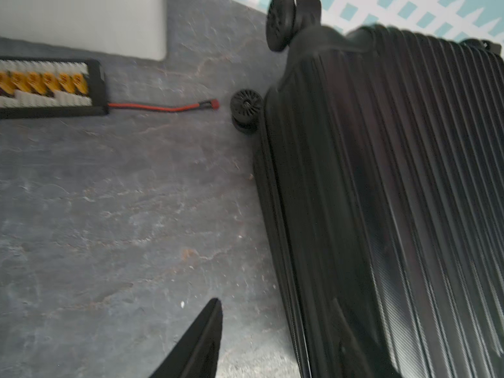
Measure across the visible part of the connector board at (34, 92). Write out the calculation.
Actual span ≈ 7.1 cm
Opposite edges: (34, 58), (34, 117)
Span in pixels = 117 − 58 = 59 px
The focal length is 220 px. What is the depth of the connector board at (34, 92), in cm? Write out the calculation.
Depth = focal length × actual span ÷ span in pixels = 220 × 7.1 ÷ 59 = 26.5 cm
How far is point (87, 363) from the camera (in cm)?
23.4
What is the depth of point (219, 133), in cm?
34.6
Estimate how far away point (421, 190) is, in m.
0.17
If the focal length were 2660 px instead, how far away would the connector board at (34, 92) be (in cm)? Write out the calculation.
Depth = focal length × actual span ÷ span in pixels = 2660 × 7.1 ÷ 59 = 320.1 cm
